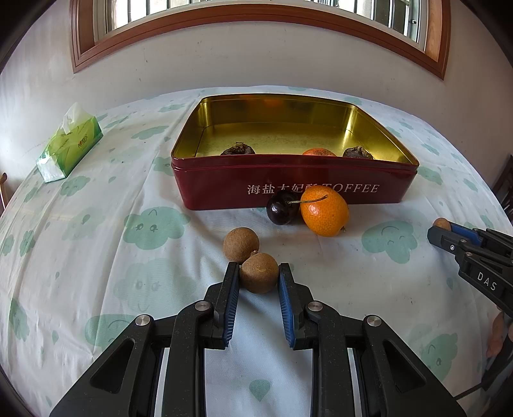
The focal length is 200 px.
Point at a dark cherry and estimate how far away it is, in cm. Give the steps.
Pixel: (283, 208)
Edges: (282, 189), (282, 225)
Apparent span = 225 - 189 = 36 px
True span ≈ 2.7 cm
Distance = focal length × true span / apparent span = 200 × 2.7 / 36 = 15.0 cm
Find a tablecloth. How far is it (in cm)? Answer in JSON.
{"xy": [96, 243], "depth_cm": 13.7}
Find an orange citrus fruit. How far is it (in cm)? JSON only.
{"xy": [324, 211], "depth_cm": 13.1}
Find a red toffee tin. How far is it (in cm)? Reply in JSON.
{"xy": [289, 185], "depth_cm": 15.2}
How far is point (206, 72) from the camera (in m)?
0.502
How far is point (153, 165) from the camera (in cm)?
20.9
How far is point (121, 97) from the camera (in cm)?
51.2
